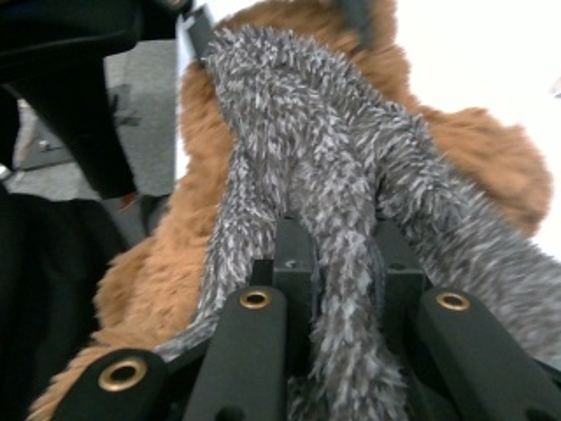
(1) In this picture, how far from the camera is the grey cloth seen at column 318, row 113 in cm? A rough figure will do.
Solution: 12 centimeters, roughly.
(2) Is the spot at column 269, row 39 nearer than 21 centimeters to the camera or not?
Solution: Yes.
(3) Find the depth of the spot at column 123, row 86. In cm, please. A rough figure will do.
Solution: About 146 centimeters from the camera.
(4) The spot at column 195, row 160 is how far from the camera in cm? A rough figure will do.
Solution: I'd say 18 centimeters.
(5) Between the spot at column 425, row 239 and the spot at column 72, row 351, which is nearer the lens?
Solution: The nearer one is the spot at column 425, row 239.
(6) Estimate the true distance between the spot at column 339, row 62 and the grey cloth seen at column 318, row 113. In cm, please. A rough figure will do.
Solution: Somewhere around 5 centimeters.
(7) Compare the spot at column 339, row 62 with the spot at column 281, row 269: which one is closer to the camera?
Solution: Pretty sure it's the spot at column 281, row 269.
(8) how far is the spot at column 72, row 351 from the spot at column 195, row 160 in real life
In cm, please. A rough figure will do.
Solution: Around 19 centimeters, point to point.
